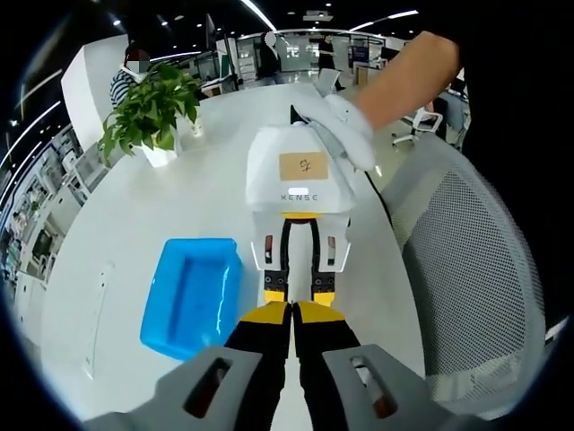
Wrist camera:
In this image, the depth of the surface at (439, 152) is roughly 20.6 cm.
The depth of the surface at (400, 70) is 14.9 cm.
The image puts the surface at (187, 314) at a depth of 21.6 cm.
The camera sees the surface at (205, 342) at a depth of 18.9 cm.
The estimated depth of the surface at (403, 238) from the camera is 29.7 cm.
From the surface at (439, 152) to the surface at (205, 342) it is 42.3 cm.
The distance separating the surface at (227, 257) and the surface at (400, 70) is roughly 34.6 cm.
